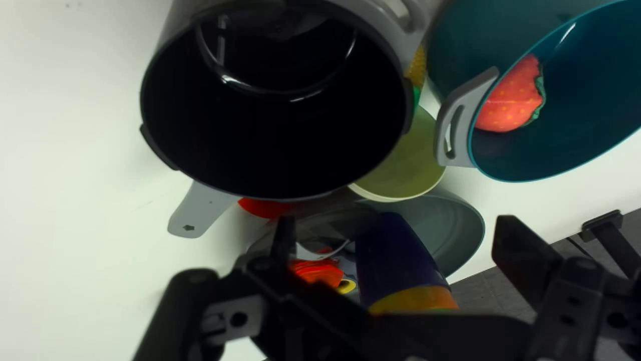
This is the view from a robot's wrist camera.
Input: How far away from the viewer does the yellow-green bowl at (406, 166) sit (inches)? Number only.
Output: 9.3
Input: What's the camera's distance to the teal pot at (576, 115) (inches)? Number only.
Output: 9.5
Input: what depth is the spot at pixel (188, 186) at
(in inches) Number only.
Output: 12.0
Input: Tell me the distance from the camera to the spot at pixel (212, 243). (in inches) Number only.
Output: 14.5
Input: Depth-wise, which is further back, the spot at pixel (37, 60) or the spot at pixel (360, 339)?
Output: spot at pixel (37, 60)
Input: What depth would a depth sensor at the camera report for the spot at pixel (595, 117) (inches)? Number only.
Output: 9.1
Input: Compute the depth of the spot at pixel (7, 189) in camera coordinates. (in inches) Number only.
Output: 10.8
